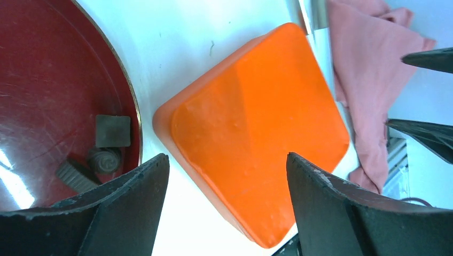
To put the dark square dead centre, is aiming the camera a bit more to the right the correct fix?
no
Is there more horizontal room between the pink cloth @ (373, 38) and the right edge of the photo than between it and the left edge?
no
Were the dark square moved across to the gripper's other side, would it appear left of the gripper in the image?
no
